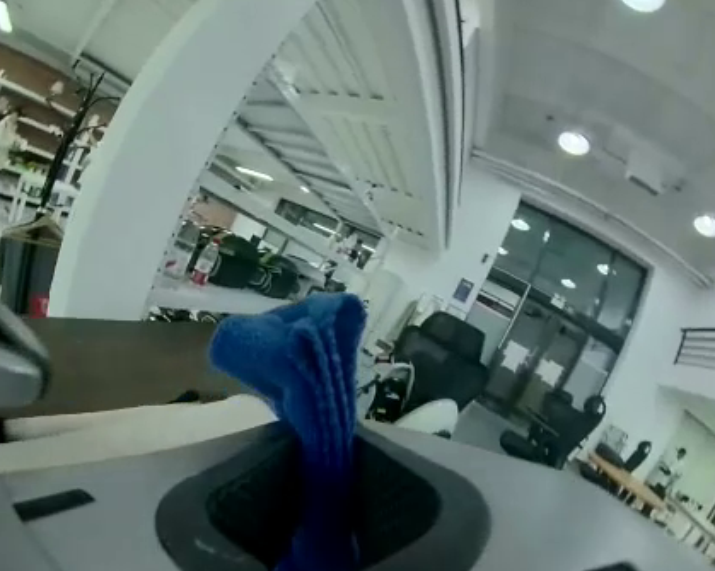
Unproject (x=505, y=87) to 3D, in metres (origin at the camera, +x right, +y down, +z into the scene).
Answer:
(2.891, -3.733, 3.910)

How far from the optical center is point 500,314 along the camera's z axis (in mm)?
5105

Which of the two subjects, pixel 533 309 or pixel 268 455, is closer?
pixel 268 455

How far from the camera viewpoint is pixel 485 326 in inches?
203.62

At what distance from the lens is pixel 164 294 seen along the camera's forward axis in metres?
0.710

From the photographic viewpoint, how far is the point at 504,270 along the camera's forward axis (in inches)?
205.06

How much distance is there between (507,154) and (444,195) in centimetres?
324.1

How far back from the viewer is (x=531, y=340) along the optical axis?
481.8cm

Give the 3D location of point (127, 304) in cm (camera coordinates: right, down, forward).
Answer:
(-60.7, 4.7, 52.7)

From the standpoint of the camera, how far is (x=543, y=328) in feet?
15.644

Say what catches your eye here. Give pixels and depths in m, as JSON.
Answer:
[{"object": "cloth", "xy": [306, 367], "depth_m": 0.083}]

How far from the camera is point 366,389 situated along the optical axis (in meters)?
1.058

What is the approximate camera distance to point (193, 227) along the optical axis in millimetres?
776

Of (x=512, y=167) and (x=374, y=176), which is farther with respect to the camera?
(x=512, y=167)

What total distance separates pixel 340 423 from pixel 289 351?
31 millimetres

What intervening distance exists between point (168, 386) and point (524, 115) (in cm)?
649.4

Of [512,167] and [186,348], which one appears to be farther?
[512,167]

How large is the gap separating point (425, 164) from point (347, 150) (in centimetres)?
142.0
